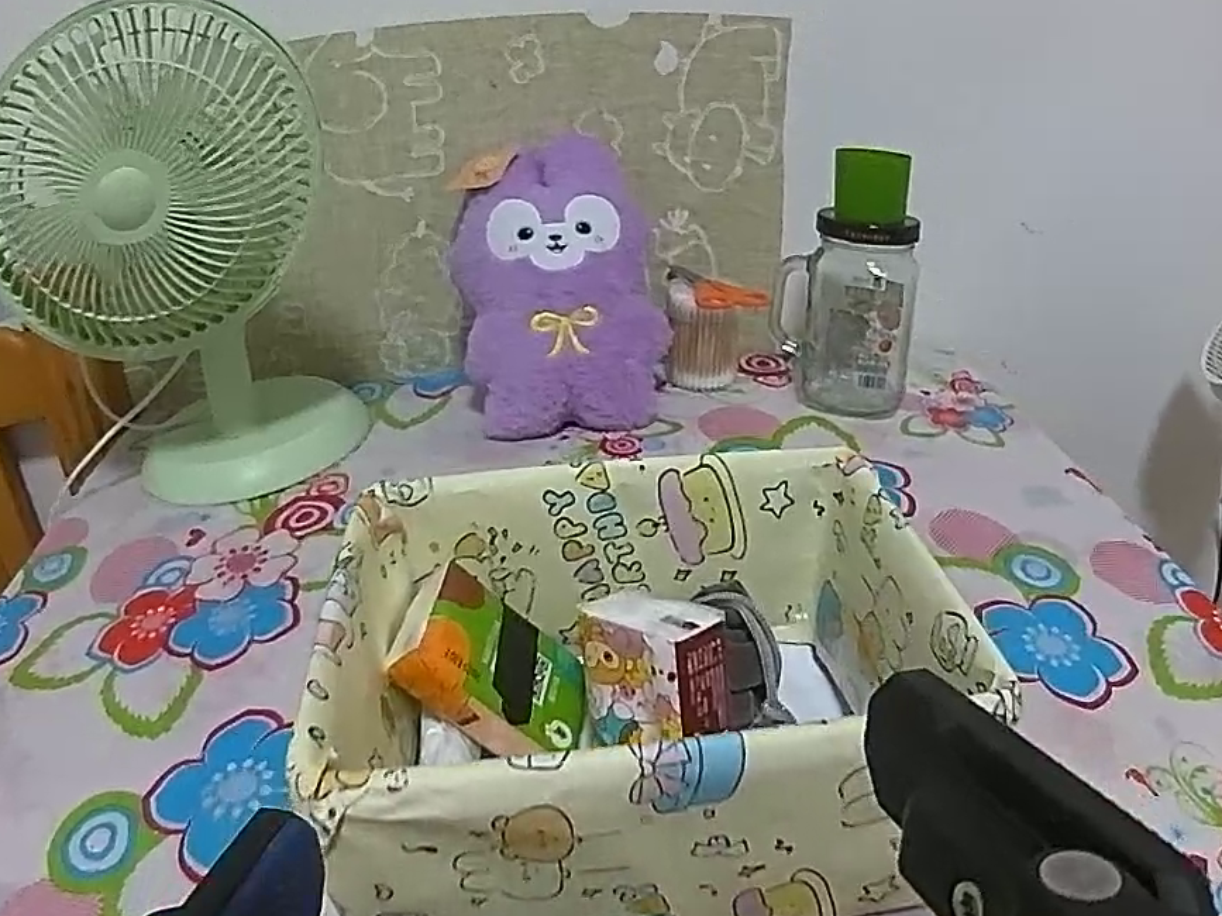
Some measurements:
Which side edge of the image is the green fan not close to, right or left? Answer: Right.
Cutting a strip off one side of this photo to lose the green fan but keep the purple bunny toy, which side should I cut, left or right? Answer: Left.
Which would a lidar pulse from the camera bounce back from later: the purple bunny toy or the green fan? Answer: The purple bunny toy.
At a constant speed, which of the green fan or the purple bunny toy would the camera reach later if heading straight for it? Answer: The purple bunny toy.
